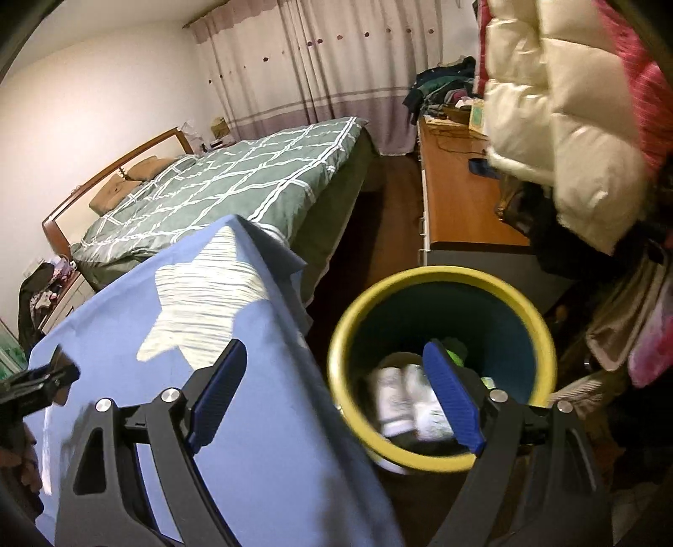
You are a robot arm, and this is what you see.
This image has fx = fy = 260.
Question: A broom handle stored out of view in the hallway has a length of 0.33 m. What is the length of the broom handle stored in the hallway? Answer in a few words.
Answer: 0.33 m

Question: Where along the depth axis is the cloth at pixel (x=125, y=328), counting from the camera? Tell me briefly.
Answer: It's 26.4cm away.

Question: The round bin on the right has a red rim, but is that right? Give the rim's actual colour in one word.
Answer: Yellow

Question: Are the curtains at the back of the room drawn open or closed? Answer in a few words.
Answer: They are closed

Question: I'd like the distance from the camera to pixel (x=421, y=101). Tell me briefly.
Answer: About 160.6cm.

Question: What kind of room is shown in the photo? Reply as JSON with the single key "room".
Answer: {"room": "bedroom"}

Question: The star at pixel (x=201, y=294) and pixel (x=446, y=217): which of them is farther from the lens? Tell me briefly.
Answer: I think pixel (x=446, y=217).

